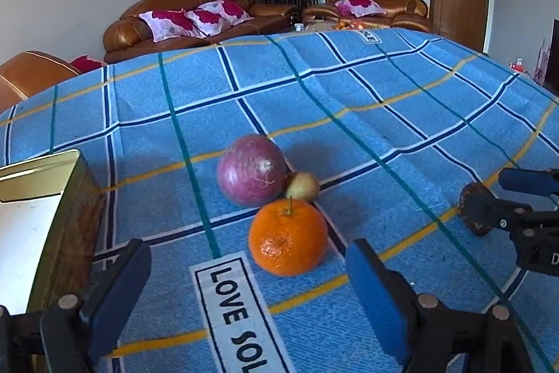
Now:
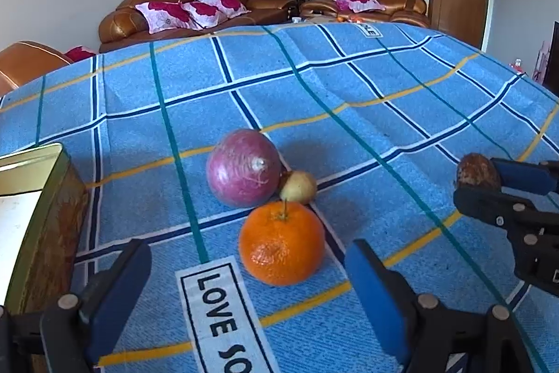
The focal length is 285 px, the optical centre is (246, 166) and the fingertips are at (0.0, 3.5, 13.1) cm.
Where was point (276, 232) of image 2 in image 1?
[282, 226]
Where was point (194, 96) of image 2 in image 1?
[202, 104]
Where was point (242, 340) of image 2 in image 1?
[253, 327]
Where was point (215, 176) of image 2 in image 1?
[226, 177]
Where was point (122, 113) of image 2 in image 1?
[134, 121]
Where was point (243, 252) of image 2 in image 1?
[253, 246]
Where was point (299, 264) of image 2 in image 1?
[304, 255]
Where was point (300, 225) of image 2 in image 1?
[304, 220]
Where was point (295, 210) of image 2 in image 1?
[299, 206]
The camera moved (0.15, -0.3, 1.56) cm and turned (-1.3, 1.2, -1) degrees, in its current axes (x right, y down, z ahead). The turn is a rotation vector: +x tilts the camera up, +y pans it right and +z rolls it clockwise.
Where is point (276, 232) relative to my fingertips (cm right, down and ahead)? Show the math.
Same point in image 1: (282, 226)
Lens distortion: small
Corrected for the turn = (282, 226) rotated by (1.3, -1.2, 1) degrees = (275, 220)
Shift in y = 220 - 232 = -12 px
Pixels from centre = 220 - 166 = 54 px
Depth = (focal length * move down - pixels from centre * move ahead) / shift = (285 * (-0.3) - 54 * 1.56) / (-12) = (-85.5 - 84.24) / (-12) = -169.74 / (-12) = 14.1 cm
Right of the camera = (x - centre x) * depth / focal length = (276 - 246) * 14.1 / 285 = 1.5 cm
Down from the camera = (y - centre y) * depth / focal length = (232 - 166) * 14.1 / 285 = 3.3 cm
From the fingertips = (right, down, depth) - fingertips = (1.5, 3.3, 14.1) - (0.0, 3.5, 13.1) = (1.5, -0.2, 1.0) cm
Between the fingers? maybe
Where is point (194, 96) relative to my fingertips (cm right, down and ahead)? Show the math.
Same point in image 1: (202, 104)
Lens distortion: small
Corrected for the turn = (202, 104) rotated by (1.3, -1.2, 1) degrees = (197, 96)
Shift in x = 197 - 194 = 3 px, too small to triangulate
Depth by eye: about 29.2 cm
Right of the camera: about -5.6 cm
Down from the camera: about -7.4 cm
From the fingertips = (right, down, depth) - fingertips = (-5.6, -7.4, 29.2) - (0.0, 3.5, 13.1) = (-5.6, -10.9, 16.1) cm
Between the fingers? no
